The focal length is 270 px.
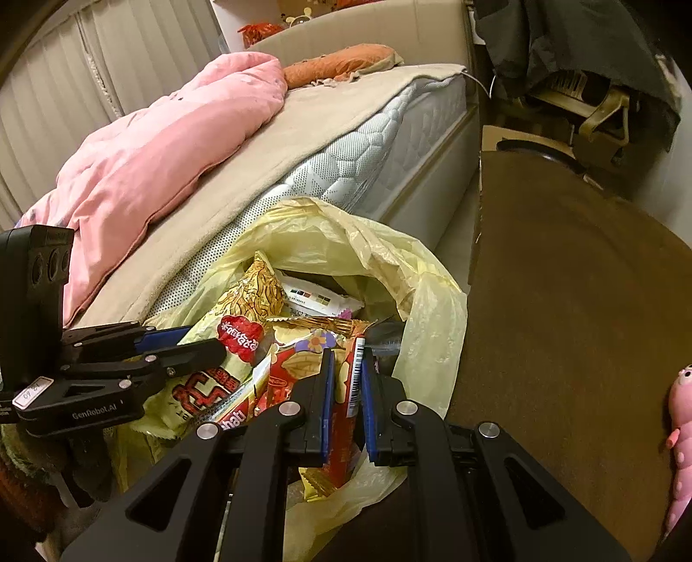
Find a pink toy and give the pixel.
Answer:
[681,411]

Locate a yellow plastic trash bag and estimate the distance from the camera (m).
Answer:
(346,234), 0.148 m

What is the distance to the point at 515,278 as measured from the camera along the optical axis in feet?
0.42

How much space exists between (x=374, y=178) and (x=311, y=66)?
75.3 centimetres

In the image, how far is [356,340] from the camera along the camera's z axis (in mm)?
116

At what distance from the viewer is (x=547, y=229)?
0.466ft

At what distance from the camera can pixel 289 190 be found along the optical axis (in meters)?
0.28

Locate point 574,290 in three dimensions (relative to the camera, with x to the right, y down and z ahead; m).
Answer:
(0.133, 0.000, 0.114)

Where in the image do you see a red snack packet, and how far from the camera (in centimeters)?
(303, 368), 12.6 centimeters

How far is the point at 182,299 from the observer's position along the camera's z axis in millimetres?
209

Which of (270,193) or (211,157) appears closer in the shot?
(270,193)

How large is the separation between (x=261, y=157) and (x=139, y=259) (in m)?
0.21

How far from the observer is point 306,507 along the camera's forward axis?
0.284 feet

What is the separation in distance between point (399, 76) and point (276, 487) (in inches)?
32.41

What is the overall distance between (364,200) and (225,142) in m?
0.25

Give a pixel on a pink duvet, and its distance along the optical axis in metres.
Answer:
[173,151], 0.275 metres

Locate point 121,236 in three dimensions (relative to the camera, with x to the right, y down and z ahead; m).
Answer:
(-0.293, -0.071, 0.250)

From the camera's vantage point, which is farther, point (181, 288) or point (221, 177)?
point (221, 177)

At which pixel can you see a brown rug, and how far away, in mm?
(562, 281), 119 mm

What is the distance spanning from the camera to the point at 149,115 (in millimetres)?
266

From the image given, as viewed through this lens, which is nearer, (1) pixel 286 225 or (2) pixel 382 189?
(1) pixel 286 225

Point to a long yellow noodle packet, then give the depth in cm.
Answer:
(255, 294), 17.9 cm

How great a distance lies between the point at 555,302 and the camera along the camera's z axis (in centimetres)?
11.3
